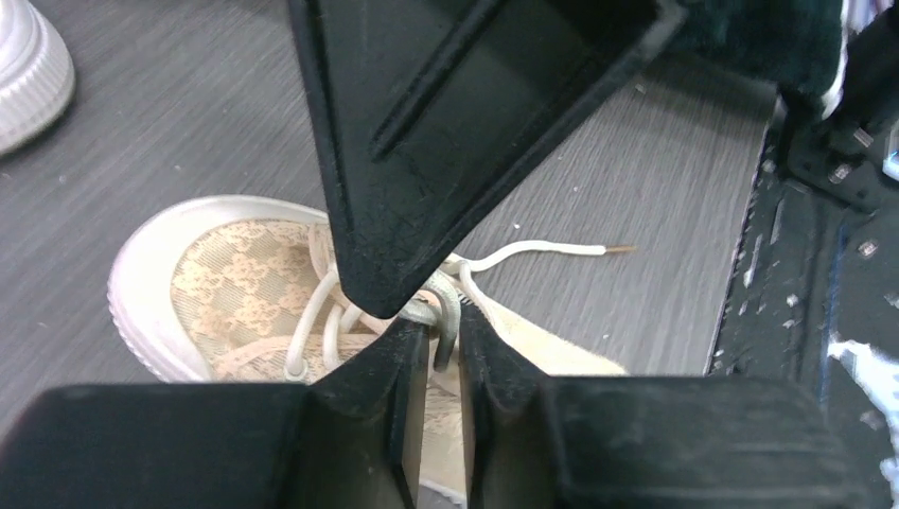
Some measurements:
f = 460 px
the shoe @ (223, 280) depth estimate: 7 in.
left or right the shoe @ (223, 280): Left.
